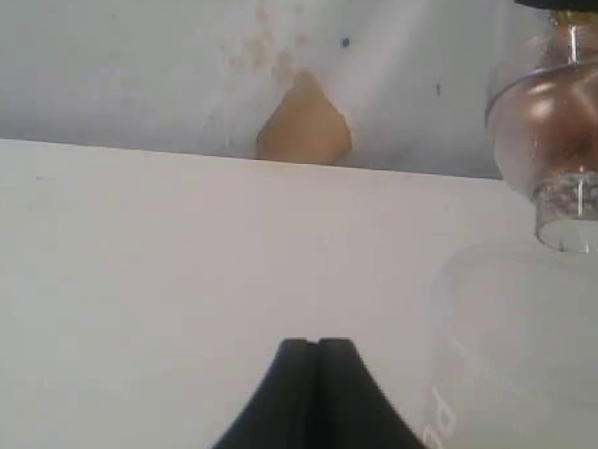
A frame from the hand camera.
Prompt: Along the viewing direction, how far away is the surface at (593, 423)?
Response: About 263 millimeters

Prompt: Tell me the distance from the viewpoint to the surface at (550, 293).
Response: About 315 millimeters

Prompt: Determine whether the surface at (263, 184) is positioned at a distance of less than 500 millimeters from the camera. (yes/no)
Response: No

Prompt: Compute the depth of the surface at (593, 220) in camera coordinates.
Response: About 241 millimeters

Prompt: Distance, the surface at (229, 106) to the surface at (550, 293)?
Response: About 514 millimeters

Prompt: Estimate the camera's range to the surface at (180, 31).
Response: About 711 millimeters

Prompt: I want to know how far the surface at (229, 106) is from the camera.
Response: About 754 millimeters

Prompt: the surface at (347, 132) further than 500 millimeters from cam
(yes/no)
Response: Yes

